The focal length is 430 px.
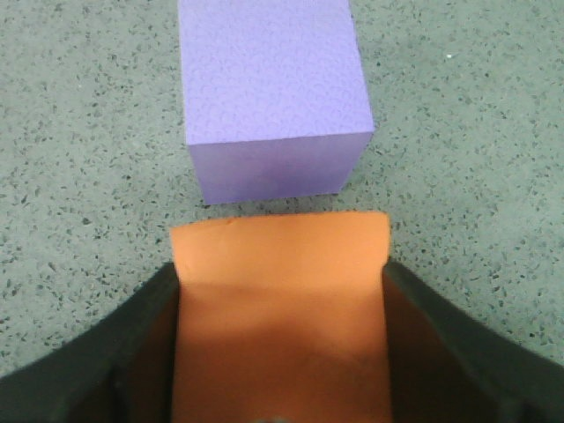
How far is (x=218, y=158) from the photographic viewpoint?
144mm

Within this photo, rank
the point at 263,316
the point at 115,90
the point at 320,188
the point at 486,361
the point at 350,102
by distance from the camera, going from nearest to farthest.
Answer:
1. the point at 486,361
2. the point at 263,316
3. the point at 350,102
4. the point at 320,188
5. the point at 115,90

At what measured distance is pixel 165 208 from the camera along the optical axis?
18.6 centimetres

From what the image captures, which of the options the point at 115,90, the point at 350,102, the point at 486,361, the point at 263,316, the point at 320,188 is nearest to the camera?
the point at 486,361

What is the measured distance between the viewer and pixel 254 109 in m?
0.138

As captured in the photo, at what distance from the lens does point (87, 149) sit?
193mm

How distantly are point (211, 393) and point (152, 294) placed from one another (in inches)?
1.07

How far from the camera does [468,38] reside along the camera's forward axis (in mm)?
229

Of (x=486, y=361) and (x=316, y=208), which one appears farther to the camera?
(x=316, y=208)

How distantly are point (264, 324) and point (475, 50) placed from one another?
0.192m

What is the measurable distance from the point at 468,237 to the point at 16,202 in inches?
7.64

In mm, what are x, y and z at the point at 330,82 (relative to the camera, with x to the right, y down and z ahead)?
(16, -36, 143)

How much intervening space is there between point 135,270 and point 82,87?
0.092 meters

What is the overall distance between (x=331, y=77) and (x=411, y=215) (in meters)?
0.080

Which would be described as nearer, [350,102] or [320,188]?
[350,102]

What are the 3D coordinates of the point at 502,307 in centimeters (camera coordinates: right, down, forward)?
(9.1, 4.8, 18.1)

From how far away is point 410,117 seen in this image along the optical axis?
210 mm

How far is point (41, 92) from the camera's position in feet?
0.662

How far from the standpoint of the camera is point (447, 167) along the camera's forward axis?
0.662ft

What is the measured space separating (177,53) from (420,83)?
0.122 meters

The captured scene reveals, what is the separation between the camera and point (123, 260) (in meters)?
0.177

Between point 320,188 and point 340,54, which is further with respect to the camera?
point 320,188

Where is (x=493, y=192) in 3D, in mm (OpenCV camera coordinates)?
(97, 0, 199)
